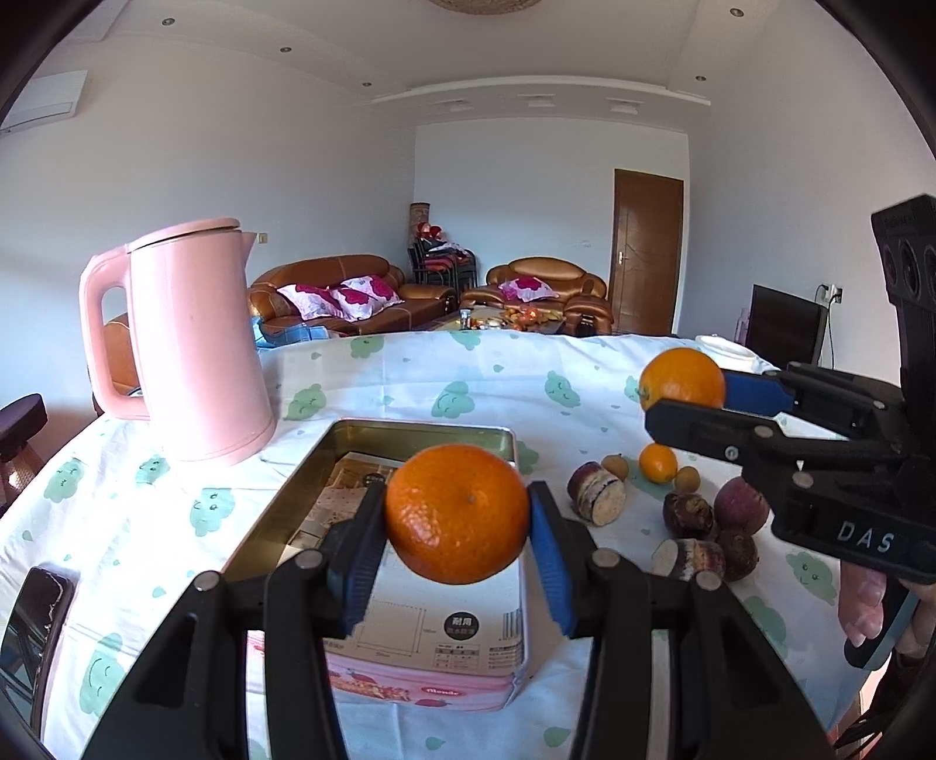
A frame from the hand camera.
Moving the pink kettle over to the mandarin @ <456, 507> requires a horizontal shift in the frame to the right.
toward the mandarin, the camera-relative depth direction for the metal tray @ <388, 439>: closer
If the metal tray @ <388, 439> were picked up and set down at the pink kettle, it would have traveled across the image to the left.
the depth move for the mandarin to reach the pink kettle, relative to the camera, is farther
